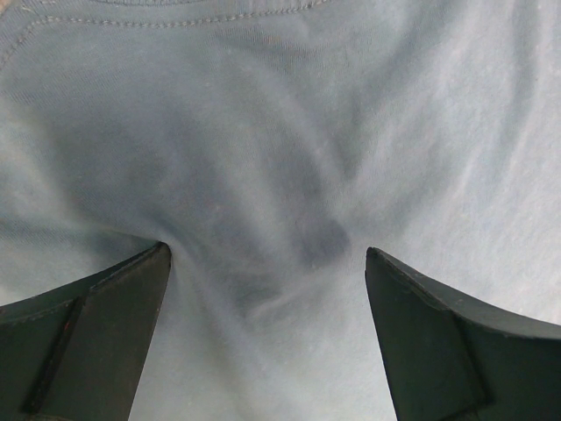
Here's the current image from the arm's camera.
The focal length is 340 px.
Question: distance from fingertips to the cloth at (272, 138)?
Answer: Approximately 50 mm.

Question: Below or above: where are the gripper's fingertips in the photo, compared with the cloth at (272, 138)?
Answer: Below.

